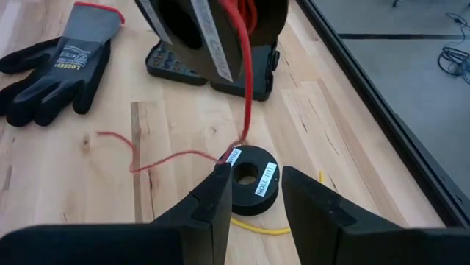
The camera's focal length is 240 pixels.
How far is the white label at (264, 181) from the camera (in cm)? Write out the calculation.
Real span ≈ 3.7 cm
Edge pixels: (258, 195), (273, 163)
Span in the image = √((273 − 258)² + (195 − 163)²) = 35 px
Depth = focal length × real span ÷ span in the image = 240 × 3.7 ÷ 35 = 25.4 cm
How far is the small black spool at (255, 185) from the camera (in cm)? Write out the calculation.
Real span ≈ 7.1 cm
Edge pixels: (251, 145), (258, 214)
Span in the image = √((258 − 251)² + (214 − 145)²) = 69 px
Depth = focal length × real span ÷ span in the image = 240 × 7.1 ÷ 69 = 24.7 cm
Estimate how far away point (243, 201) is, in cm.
22.9
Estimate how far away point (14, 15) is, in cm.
36.5
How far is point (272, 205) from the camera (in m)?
0.27
